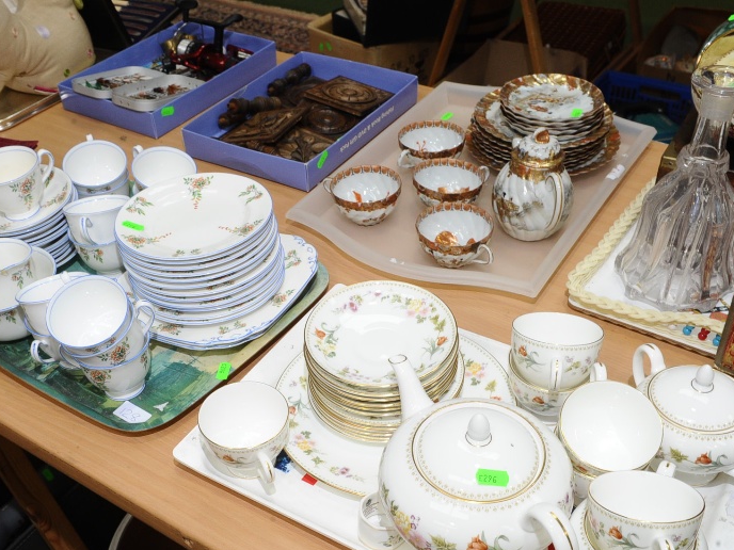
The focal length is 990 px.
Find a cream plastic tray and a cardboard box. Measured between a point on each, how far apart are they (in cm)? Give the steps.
Cream plastic tray: pixel (508, 252), depth ≈ 111.5 cm
Cardboard box: pixel (330, 157), depth ≈ 124.7 cm
Difference in the image plane ≈ 24.2 cm
Depth difference = 124.7 − 111.5 = 13.2 cm
Straight-line distance = √(difference in the image plane² + depth difference²) = √(24.2² + 13.2²) = 27.6 cm
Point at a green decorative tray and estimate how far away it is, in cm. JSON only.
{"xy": [161, 382], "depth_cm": 97.6}
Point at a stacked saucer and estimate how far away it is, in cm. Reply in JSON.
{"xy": [201, 247], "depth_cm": 101.6}
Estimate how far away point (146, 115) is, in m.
1.358
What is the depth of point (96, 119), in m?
1.435
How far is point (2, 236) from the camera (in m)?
1.079
